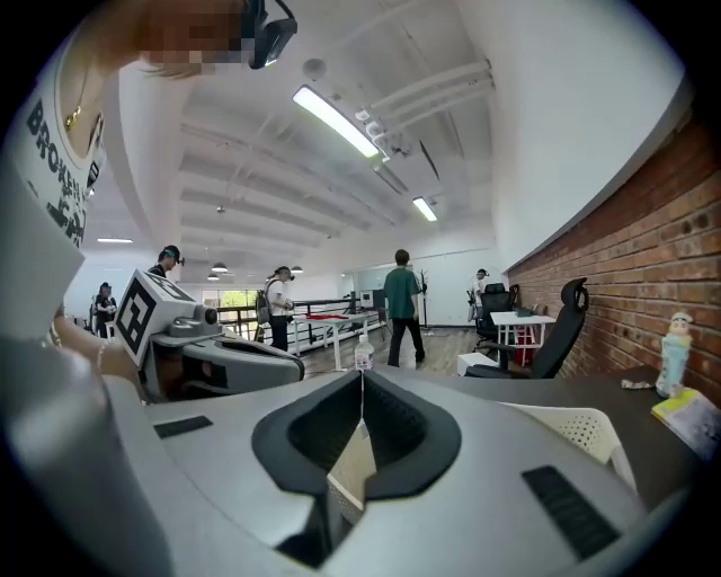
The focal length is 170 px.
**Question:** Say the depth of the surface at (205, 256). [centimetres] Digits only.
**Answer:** 481

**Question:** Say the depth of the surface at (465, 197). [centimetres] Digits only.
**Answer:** 337

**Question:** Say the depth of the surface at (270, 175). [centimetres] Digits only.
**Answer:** 292

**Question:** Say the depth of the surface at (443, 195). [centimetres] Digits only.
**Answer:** 340

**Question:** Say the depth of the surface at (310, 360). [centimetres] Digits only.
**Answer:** 298

